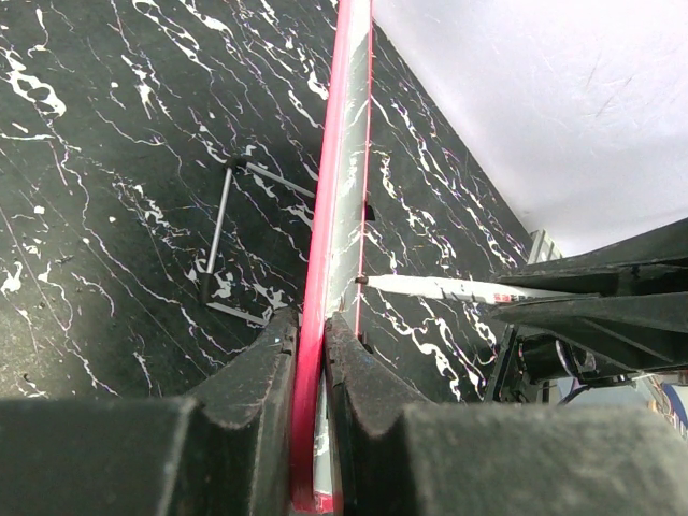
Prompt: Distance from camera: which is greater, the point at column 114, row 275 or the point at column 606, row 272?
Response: The point at column 114, row 275.

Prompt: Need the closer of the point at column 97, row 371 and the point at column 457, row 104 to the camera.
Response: The point at column 97, row 371.

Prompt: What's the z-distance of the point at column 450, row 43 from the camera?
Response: 72.8 cm.

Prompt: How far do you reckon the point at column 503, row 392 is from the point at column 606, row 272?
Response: 42.4 cm.

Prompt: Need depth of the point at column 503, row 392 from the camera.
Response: 59.1 cm.

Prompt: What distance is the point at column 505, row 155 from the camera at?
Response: 79.0 cm.

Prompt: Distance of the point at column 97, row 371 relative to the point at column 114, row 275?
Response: 6.9 cm.

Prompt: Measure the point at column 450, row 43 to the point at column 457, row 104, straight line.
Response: 9.5 cm.

